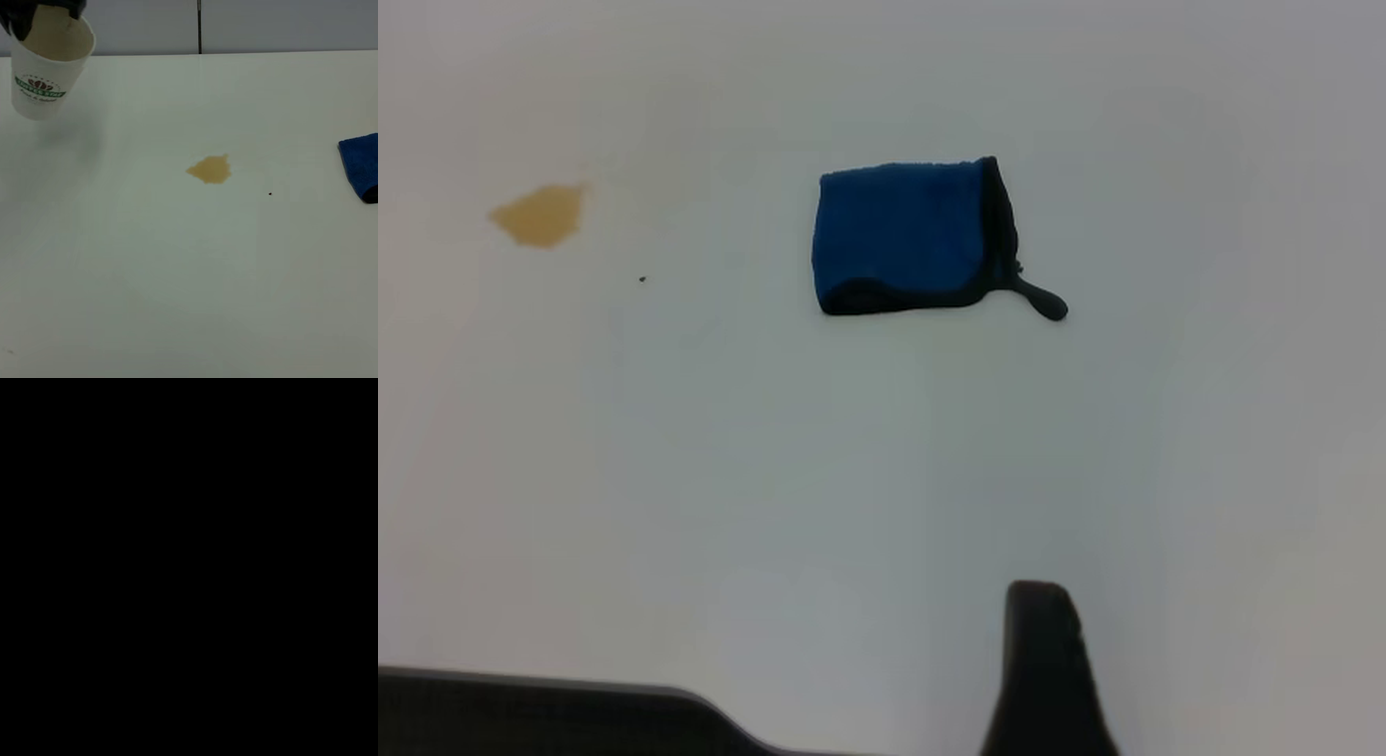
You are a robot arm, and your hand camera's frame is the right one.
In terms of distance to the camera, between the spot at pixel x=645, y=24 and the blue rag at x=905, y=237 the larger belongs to the spot at pixel x=645, y=24.
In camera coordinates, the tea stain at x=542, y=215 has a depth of 62.9 centimeters.
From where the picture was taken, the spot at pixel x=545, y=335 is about 58.0 centimeters away.
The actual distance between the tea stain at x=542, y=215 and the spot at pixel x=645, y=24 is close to 19.1 centimeters.
